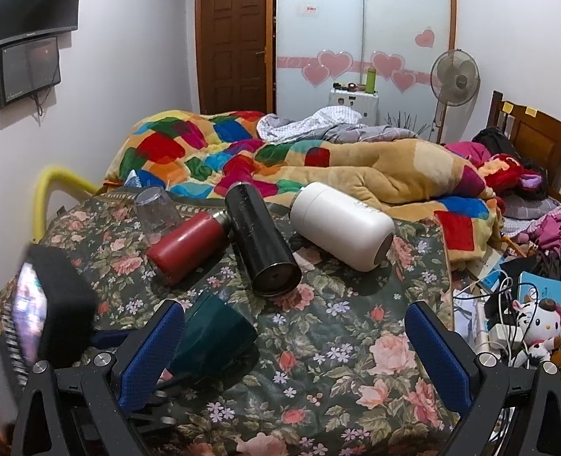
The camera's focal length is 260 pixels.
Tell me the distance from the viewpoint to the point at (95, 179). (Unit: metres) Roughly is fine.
It's roughly 1.37 metres from the lens.
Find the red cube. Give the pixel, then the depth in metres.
I don't see any red cube in this image.
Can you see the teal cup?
Yes
